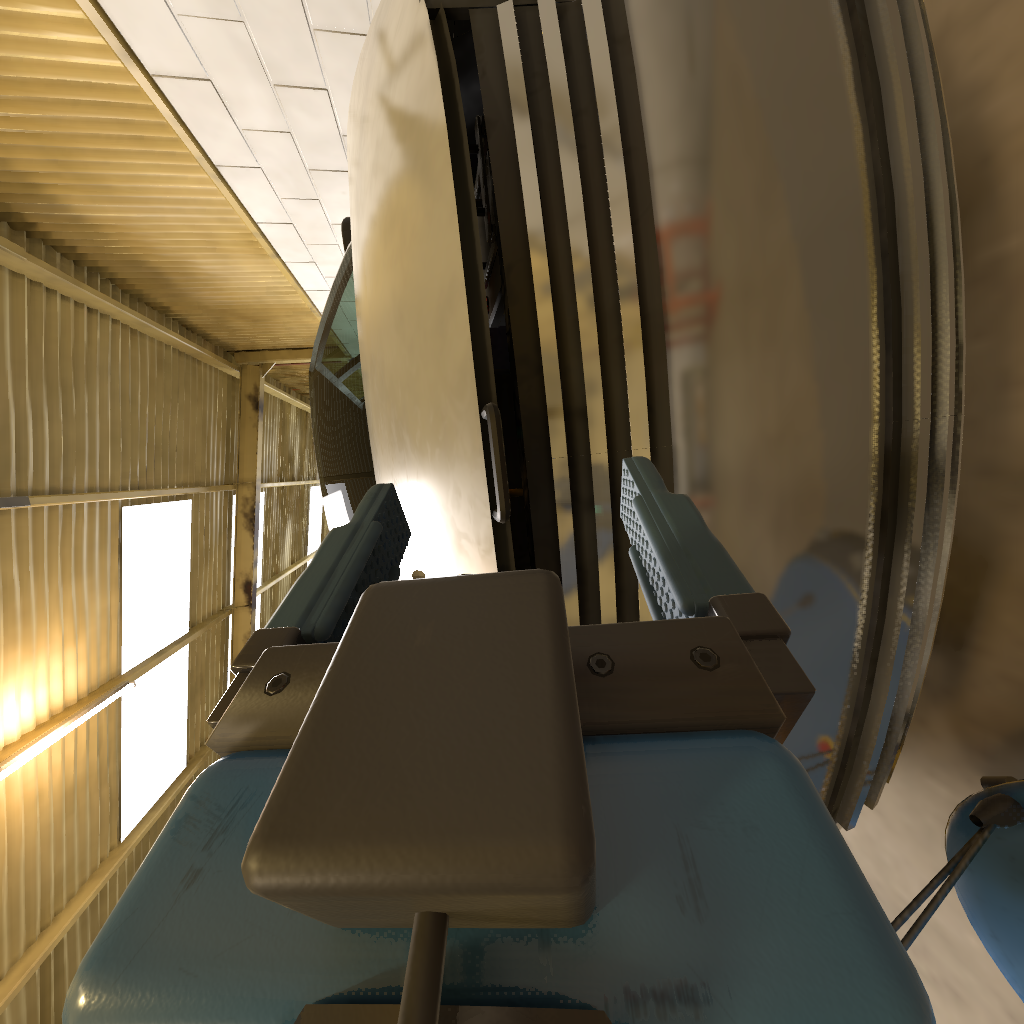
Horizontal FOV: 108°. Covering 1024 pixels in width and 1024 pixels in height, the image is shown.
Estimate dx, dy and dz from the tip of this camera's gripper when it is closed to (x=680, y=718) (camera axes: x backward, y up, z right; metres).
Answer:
(0.102, -0.037, 0.027)

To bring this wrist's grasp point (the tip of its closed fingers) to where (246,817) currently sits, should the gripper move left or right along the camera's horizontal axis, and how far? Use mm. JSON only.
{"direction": "left", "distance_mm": 37}

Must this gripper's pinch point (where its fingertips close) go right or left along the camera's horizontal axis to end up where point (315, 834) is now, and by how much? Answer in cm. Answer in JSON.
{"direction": "left", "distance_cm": 1.6}

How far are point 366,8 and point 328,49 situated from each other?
227 mm

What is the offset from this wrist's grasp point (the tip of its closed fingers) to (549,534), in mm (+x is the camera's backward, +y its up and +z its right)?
(-183, -27, 36)

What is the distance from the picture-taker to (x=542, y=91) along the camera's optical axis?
1.011 ft

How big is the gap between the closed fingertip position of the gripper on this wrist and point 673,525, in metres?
0.070

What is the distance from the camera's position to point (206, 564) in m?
4.658

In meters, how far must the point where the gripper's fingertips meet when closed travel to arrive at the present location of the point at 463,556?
0.201

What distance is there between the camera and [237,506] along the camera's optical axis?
16.251ft

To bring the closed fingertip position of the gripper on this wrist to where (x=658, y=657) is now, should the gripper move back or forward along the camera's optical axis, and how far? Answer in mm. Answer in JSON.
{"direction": "back", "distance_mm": 93}

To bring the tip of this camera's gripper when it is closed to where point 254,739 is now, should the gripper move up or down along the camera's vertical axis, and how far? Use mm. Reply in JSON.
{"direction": "down", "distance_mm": 44}

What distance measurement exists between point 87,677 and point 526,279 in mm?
4793

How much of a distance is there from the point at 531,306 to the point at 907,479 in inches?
14.38

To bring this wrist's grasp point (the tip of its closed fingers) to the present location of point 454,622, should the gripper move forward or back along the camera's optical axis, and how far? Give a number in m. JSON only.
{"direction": "back", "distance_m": 0.109}

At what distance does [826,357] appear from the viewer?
308 millimetres

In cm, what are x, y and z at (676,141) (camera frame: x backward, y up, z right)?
(-28.8, 28.9, 12.8)

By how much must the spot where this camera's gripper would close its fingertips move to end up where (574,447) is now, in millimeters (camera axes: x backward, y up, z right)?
(-165, 51, 56)

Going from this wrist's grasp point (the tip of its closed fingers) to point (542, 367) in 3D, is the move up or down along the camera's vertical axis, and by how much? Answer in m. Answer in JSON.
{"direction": "up", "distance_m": 0.120}

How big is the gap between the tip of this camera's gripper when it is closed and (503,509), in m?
0.107
